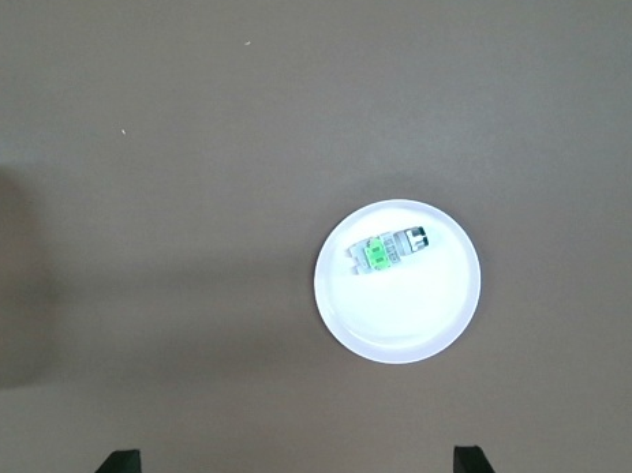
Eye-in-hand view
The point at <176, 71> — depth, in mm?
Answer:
about 589mm
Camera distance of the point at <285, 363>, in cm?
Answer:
about 60.9cm
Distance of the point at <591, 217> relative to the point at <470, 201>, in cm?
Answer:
about 14.0cm
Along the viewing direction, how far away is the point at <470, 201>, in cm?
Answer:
about 59.0cm
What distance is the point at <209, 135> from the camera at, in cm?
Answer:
about 59.3cm
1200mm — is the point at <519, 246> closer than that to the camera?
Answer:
yes
